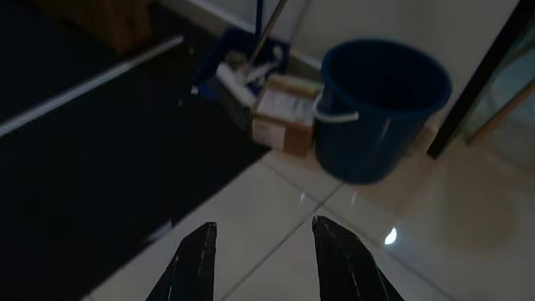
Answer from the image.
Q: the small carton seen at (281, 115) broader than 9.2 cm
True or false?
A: True.
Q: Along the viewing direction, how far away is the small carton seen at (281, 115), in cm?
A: 96.5 cm.
